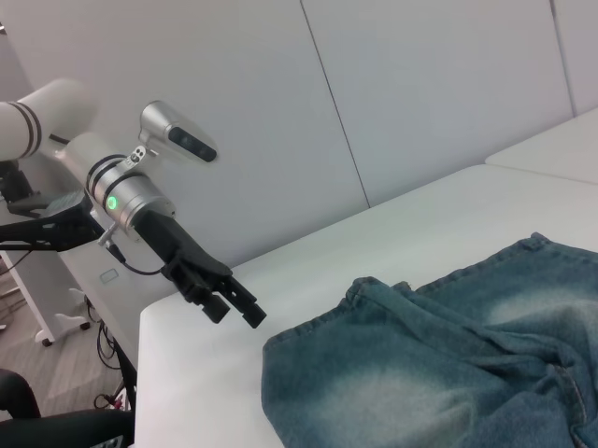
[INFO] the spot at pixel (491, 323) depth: 48.5 centimetres
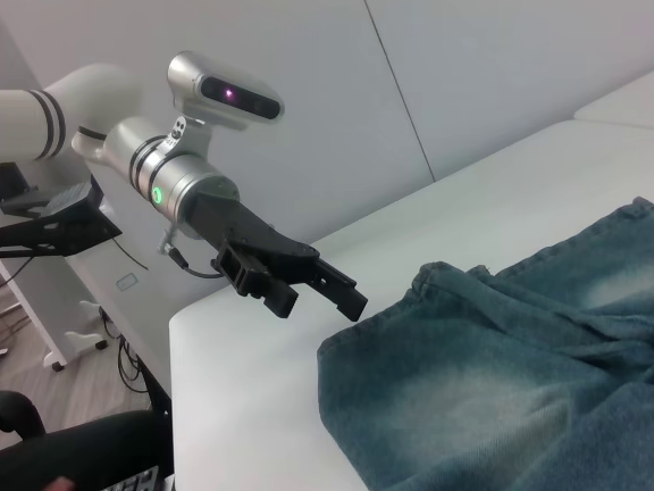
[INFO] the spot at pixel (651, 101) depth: 83.2 centimetres
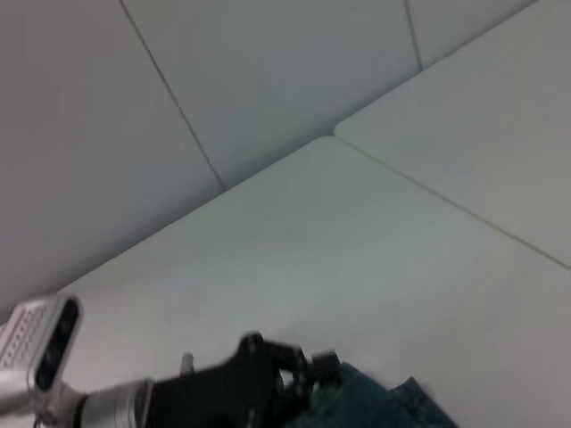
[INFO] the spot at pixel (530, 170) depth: 61.3 centimetres
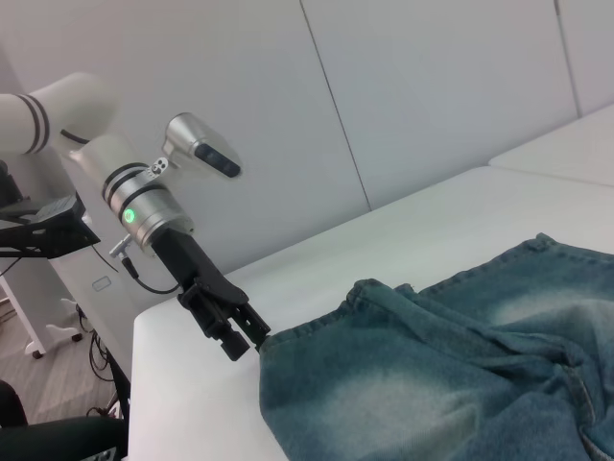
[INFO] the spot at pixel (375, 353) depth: 49.7 centimetres
